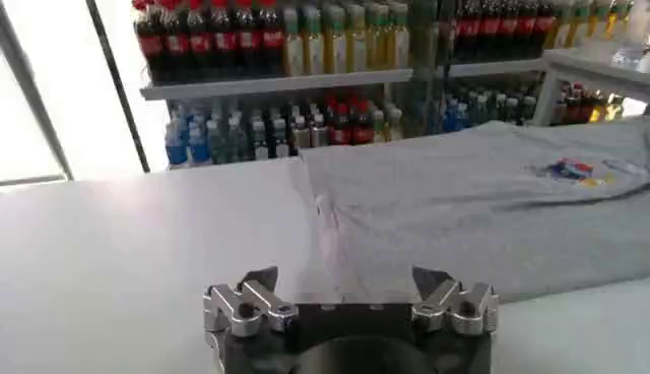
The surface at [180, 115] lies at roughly 127.7 cm from the camera.
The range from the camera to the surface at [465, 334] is 13.0 cm.
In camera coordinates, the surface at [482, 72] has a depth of 122.3 cm.
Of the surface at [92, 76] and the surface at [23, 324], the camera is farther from the surface at [92, 76].
